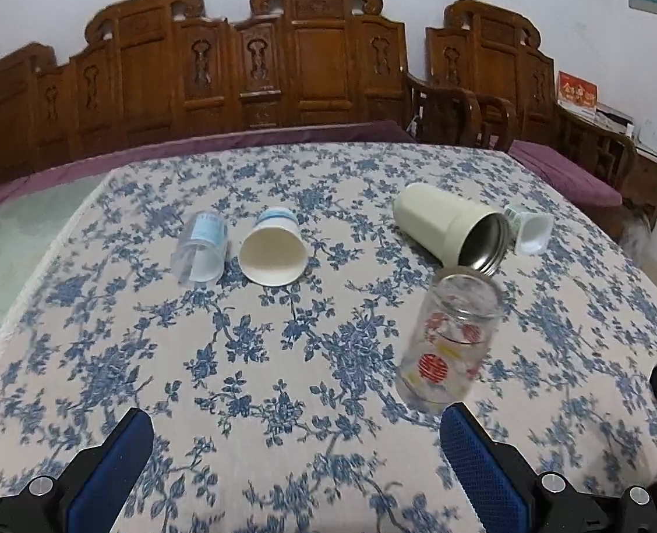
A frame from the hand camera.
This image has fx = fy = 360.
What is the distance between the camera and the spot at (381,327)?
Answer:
approximately 337 millimetres
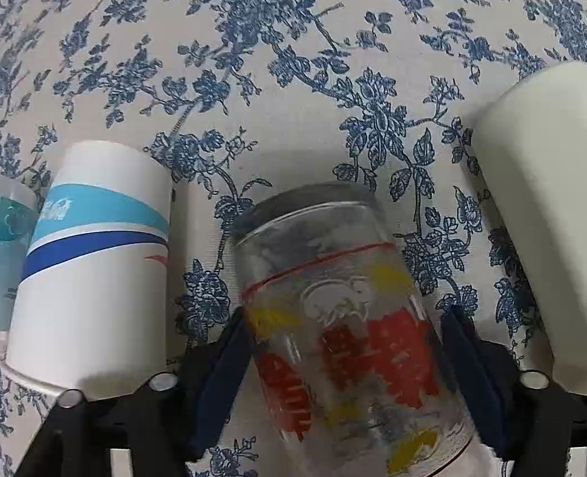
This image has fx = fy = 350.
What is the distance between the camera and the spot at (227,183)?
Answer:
approximately 153 millimetres
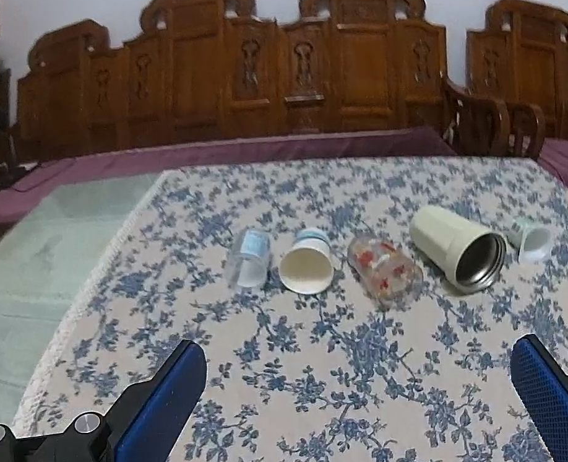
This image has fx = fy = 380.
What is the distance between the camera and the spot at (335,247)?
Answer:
approximately 590 millimetres
